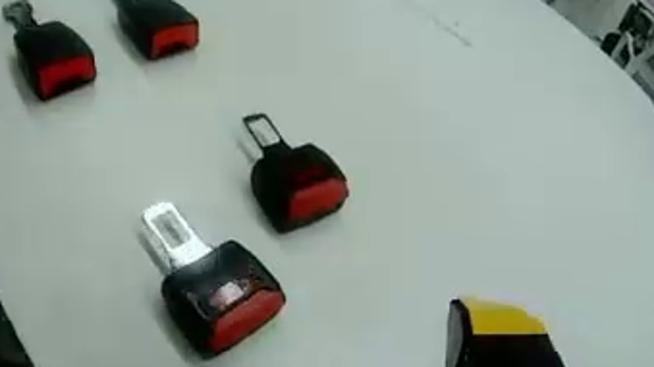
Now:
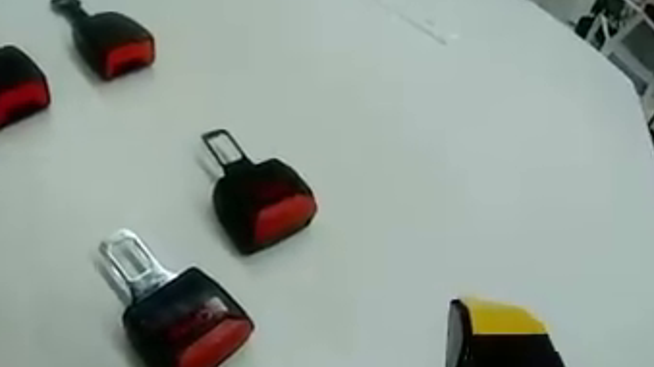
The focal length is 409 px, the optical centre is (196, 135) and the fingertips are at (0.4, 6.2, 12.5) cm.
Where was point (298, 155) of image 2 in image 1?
[333, 142]
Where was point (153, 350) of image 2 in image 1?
[189, 318]
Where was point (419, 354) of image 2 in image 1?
[430, 344]
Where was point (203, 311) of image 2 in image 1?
[240, 282]
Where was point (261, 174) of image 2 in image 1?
[297, 158]
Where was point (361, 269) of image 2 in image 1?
[390, 254]
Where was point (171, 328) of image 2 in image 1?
[209, 297]
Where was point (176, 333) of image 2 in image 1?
[213, 301]
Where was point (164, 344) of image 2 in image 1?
[201, 313]
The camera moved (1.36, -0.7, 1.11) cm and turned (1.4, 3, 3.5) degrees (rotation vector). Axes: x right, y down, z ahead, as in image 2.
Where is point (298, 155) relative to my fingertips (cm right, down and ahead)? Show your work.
Same point in image 1: (333, 142)
Lens distortion: too large to triangulate
Estimated depth ≈ 30.8 cm
Right of the camera ≈ 7.8 cm
Down from the camera ≈ 1.6 cm
Offset = (right, down, depth) - fingertips = (7.8, 1.6, 30.8) - (0.4, 6.2, 12.5) = (7.4, -4.6, 18.3) cm
Between the fingers? no
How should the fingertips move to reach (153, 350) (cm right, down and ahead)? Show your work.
Same point in image 1: (189, 318)
Lens distortion: too large to triangulate
Estimated depth ≈ 17.3 cm
Right of the camera ≈ -2.1 cm
Down from the camera ≈ 10.1 cm
Offset = (right, down, depth) - fingertips = (-2.1, 10.1, 17.3) - (0.4, 6.2, 12.5) = (-2.5, 3.9, 4.8) cm
Between the fingers? no
